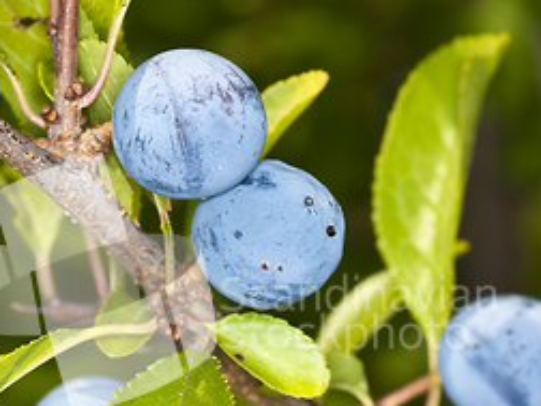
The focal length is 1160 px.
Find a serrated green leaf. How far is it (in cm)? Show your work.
Pixel: (430, 172)
Edge pixels: (428, 340), (454, 41)
Size in the image = √((454 − 428)² + (340 − 41)²) = 300 px
Real size ≈ 2.9 cm
Depth = focal length × real size ÷ size in the image = 1160 × 2.9 ÷ 300 = 11.2 cm
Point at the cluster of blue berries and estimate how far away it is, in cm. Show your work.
Pixel: (228, 177)
Edge pixels: (144, 63), (310, 293)
Size in the image = √((310 − 144)² + (293 − 63)²) = 284 px
Real size ≈ 2.1 cm
Depth = focal length × real size ÷ size in the image = 1160 × 2.1 ÷ 284 = 8.6 cm
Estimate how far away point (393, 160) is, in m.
0.113
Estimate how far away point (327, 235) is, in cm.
8.9
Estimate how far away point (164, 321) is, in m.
0.090
